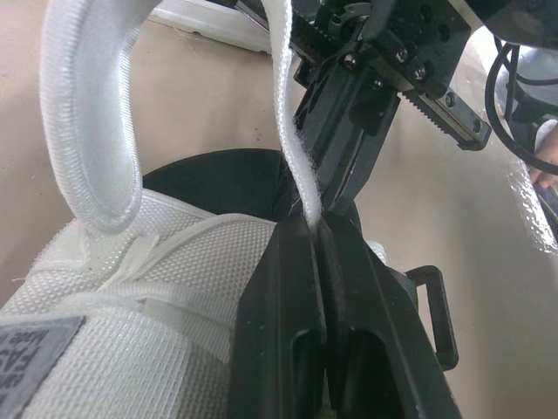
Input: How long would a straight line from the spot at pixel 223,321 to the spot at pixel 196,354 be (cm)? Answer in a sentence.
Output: The Euclidean distance from the spot at pixel 223,321 to the spot at pixel 196,354 measures 1.5 cm.
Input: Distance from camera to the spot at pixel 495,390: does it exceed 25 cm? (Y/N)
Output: N
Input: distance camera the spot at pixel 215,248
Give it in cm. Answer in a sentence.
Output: The spot at pixel 215,248 is at a depth of 9.6 cm.
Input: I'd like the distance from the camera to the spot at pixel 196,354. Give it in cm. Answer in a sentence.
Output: The spot at pixel 196,354 sits 6.9 cm from the camera.
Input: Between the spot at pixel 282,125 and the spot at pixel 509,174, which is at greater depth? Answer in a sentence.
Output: Between the spot at pixel 509,174 and the spot at pixel 282,125, the one that lies farther from the camera is the spot at pixel 509,174.
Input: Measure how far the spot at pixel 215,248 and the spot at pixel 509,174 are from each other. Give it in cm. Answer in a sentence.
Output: From the spot at pixel 215,248 to the spot at pixel 509,174 it is 27.7 cm.
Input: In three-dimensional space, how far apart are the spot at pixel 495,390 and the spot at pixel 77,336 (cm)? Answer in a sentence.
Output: The direct distance between the spot at pixel 495,390 and the spot at pixel 77,336 works out to 18.6 cm.
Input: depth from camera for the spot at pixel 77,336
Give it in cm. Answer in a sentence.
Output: The depth of the spot at pixel 77,336 is 6.4 cm.
